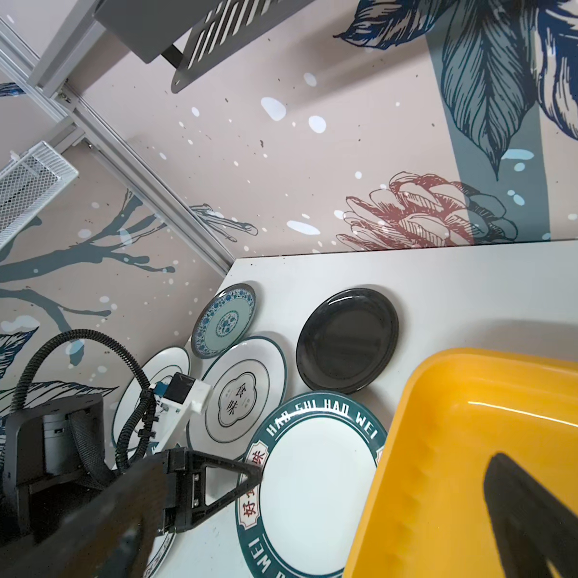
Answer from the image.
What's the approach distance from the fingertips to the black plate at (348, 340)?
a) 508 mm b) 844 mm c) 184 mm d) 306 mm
d)
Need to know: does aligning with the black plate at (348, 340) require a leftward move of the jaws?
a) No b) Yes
a)
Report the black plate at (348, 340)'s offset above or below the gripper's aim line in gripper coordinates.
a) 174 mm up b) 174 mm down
b)
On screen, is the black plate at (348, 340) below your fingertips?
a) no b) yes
a)
